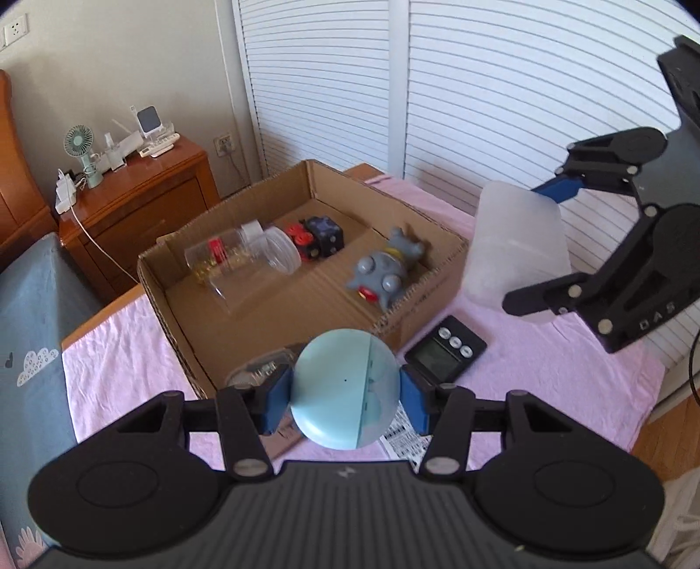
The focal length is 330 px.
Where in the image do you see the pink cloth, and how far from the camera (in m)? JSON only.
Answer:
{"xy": [123, 350], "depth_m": 0.306}

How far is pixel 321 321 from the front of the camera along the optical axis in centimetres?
30.3

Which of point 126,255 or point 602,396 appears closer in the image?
point 602,396

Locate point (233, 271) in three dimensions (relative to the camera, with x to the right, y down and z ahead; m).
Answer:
(-0.111, -0.023, 0.310)

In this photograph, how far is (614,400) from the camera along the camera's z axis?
0.765 ft

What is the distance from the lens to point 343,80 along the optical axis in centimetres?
69.9

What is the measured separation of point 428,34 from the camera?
43.4 centimetres

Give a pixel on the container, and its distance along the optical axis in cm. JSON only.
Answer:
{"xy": [512, 250], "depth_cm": 15.5}

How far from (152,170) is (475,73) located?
799 millimetres

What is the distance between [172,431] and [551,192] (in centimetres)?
24.9

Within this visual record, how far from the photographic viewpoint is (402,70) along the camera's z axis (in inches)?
20.74

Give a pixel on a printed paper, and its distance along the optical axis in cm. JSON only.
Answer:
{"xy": [403, 438], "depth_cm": 23.5}

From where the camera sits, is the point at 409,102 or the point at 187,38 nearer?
the point at 409,102

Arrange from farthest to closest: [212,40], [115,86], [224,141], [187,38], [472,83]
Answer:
[224,141]
[212,40]
[187,38]
[115,86]
[472,83]

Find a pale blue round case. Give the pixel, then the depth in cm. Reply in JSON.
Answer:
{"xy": [346, 390], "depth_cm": 13.4}

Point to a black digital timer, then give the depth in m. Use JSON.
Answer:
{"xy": [446, 350], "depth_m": 0.286}

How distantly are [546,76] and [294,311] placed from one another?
0.495 metres

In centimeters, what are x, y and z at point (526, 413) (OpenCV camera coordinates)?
(5.5, 3.6, 8.2)

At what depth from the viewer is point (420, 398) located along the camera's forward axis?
0.109m

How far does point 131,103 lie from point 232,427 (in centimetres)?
122.6

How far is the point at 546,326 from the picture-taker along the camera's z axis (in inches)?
11.71

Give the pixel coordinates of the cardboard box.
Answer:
(175, 315)

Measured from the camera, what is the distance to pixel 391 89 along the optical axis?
57.6 centimetres
